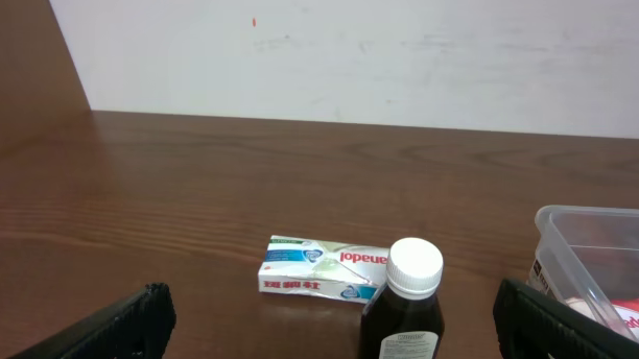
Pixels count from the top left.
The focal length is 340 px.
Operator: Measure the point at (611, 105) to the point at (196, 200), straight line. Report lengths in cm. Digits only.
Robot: 66
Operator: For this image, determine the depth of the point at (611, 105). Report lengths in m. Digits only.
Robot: 0.54
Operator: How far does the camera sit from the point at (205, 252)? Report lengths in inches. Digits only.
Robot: 14
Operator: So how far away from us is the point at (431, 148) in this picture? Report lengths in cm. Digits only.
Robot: 54
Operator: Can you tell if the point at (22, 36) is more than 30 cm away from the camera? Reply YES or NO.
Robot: YES
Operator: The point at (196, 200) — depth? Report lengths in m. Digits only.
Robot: 0.42
